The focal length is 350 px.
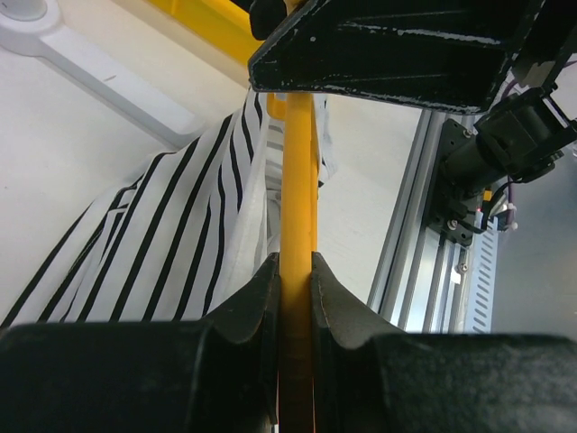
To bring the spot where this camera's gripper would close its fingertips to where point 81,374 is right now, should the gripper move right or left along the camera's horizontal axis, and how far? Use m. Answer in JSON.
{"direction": "left", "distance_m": 0.020}

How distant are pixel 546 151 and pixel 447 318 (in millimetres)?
199

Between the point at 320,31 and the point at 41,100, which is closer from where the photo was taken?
the point at 320,31

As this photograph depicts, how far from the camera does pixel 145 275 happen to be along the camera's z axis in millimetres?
231

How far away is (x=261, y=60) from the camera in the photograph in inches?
4.66

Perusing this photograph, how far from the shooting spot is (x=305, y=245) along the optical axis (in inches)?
4.59

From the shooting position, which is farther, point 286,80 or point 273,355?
point 286,80

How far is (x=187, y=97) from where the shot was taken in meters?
0.361

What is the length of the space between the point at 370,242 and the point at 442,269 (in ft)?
0.327

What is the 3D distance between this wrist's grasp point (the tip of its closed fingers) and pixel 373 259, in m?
0.245

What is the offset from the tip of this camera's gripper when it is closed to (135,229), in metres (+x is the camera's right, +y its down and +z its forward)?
(-0.108, -0.011, 0.089)

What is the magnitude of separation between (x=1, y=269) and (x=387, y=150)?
40.8cm

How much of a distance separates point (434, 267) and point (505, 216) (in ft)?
0.559

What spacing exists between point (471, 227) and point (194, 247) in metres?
0.343

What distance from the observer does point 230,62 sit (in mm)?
404

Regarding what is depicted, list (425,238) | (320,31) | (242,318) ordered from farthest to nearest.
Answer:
1. (425,238)
2. (320,31)
3. (242,318)

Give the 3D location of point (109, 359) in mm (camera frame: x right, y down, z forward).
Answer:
(-17, 13, 32)

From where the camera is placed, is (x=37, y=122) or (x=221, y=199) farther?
(x=37, y=122)

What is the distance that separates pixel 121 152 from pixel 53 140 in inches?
2.04

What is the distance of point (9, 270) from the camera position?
244mm

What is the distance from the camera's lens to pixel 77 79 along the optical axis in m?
0.316

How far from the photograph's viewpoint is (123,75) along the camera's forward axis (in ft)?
1.048

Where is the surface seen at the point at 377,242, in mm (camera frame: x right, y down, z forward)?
(93, 28, 389)

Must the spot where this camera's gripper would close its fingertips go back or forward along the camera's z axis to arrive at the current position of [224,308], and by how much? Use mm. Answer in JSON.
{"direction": "back", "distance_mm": 61}

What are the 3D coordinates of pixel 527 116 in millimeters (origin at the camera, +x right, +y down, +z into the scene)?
(235, -100, 349)

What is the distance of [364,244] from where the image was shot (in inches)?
14.97

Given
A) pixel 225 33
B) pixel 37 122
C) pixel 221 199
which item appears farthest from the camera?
pixel 225 33
